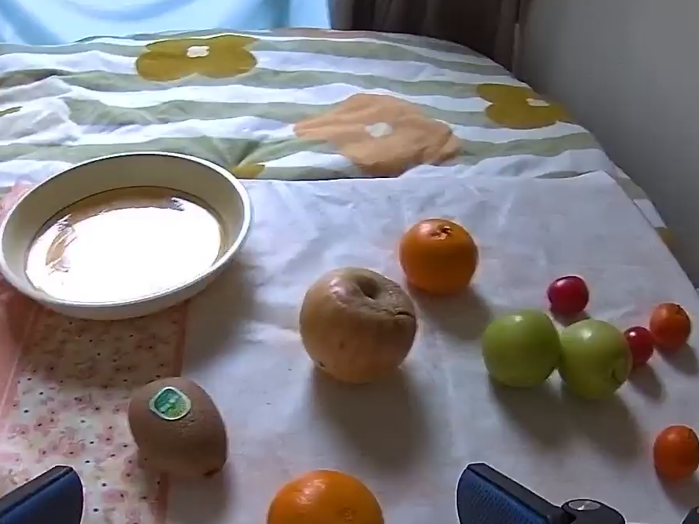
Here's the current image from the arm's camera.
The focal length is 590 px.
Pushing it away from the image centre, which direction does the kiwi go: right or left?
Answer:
Left.
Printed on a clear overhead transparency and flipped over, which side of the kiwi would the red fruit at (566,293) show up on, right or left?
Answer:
Left.
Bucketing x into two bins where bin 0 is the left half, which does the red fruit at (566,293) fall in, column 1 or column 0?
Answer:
Column 1.
